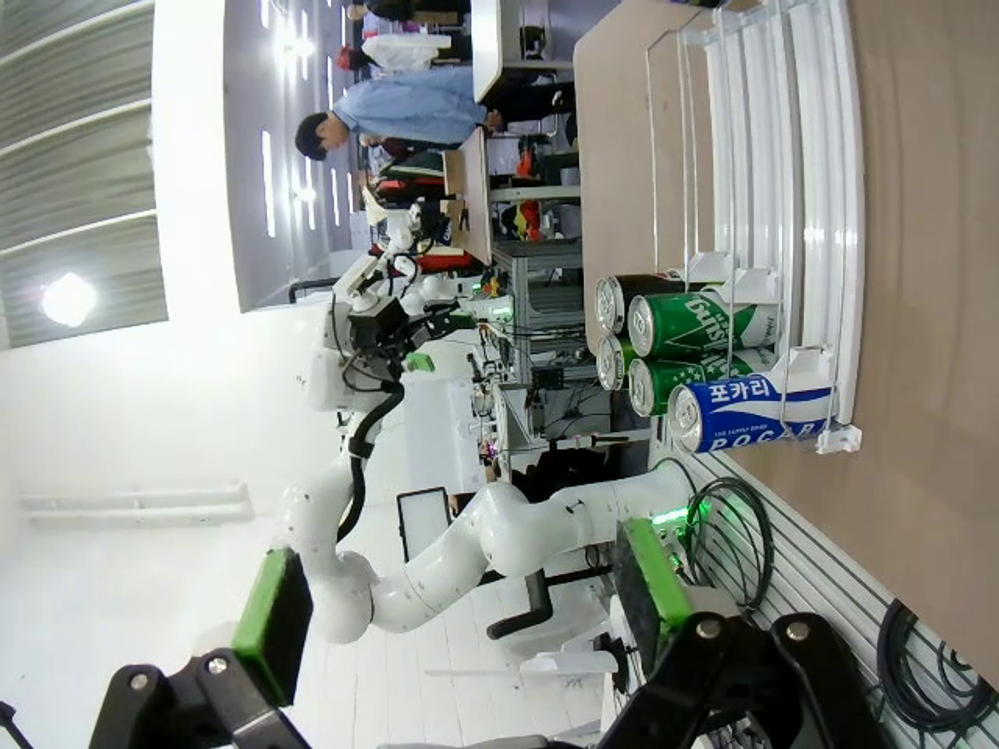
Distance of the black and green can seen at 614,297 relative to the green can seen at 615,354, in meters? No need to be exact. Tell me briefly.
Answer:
0.06 m
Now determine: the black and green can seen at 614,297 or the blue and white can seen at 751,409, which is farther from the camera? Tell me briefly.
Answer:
Probably the black and green can.
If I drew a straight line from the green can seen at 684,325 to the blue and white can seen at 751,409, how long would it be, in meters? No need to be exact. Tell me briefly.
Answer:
I'd say 0.10 m.
